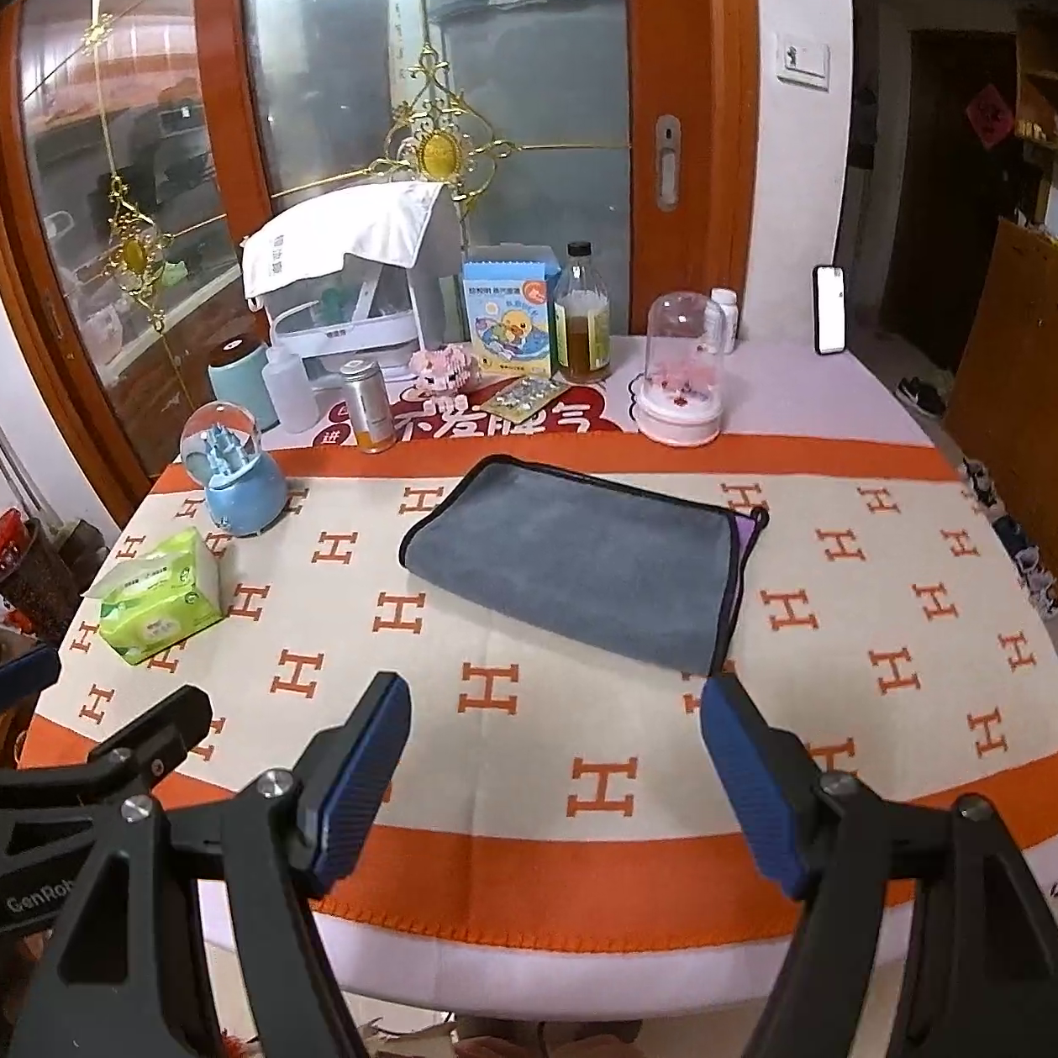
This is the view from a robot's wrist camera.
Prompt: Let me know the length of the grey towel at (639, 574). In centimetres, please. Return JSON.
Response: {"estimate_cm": 30.2}

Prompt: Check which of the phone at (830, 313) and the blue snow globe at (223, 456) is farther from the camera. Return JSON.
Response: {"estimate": "phone"}

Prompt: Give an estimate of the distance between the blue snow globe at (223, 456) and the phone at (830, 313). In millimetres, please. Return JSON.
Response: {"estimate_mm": 940}

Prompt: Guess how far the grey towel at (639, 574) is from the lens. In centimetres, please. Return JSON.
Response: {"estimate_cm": 44.9}

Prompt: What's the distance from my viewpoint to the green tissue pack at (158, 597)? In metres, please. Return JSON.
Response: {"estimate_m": 0.392}

